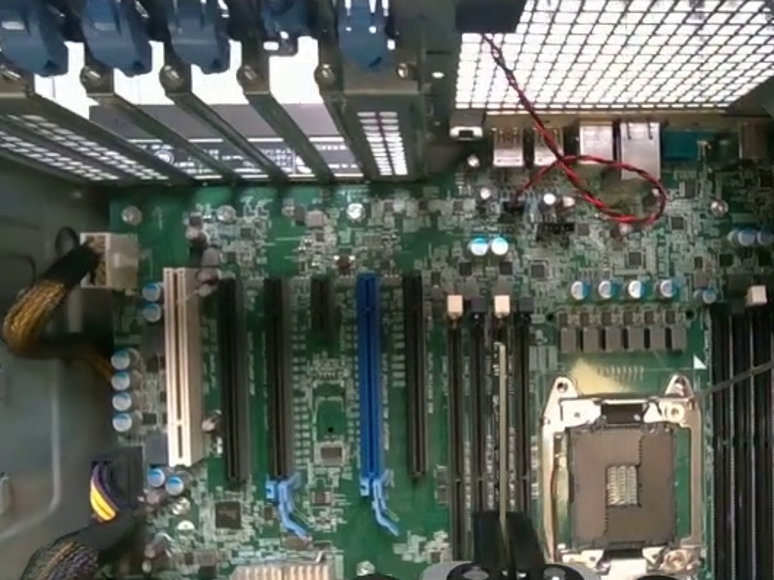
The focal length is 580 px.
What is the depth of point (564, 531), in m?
0.267
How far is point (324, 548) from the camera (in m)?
0.264
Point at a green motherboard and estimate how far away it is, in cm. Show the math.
Position in the image: (470, 289)
Edge pixels: (137, 423), (772, 357)
Span in the image = sqrt((772 - 137)^2 + (423 - 357)^2) = 638 px
True span: about 29.7 cm
Distance from the camera = focal length * true span / span in the image = 580 * 29.7 / 638 = 27.0 cm
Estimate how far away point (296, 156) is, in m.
0.222
